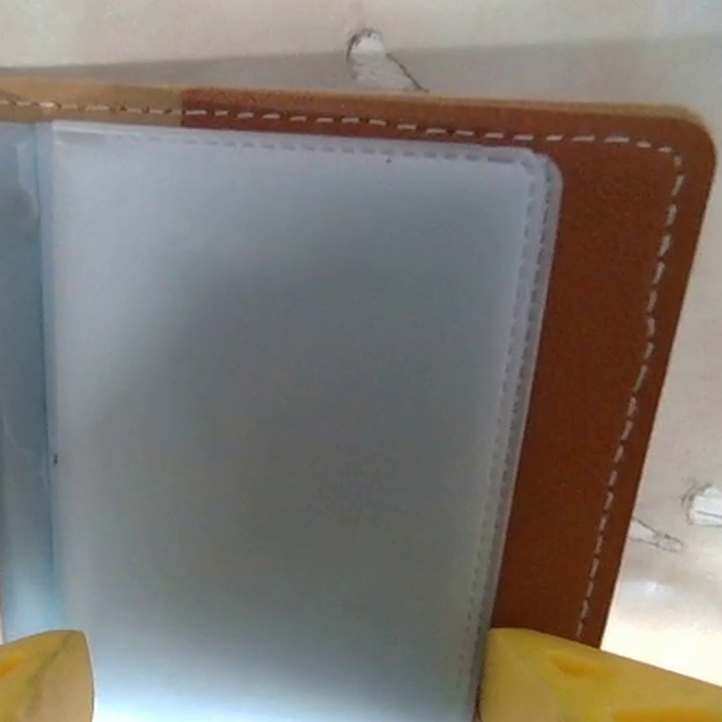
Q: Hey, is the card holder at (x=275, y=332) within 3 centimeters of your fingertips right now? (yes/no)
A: No
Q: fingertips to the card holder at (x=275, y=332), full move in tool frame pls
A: Left by 0.1 centimeters; up by 4.2 centimeters; forward by 0.9 centimeters
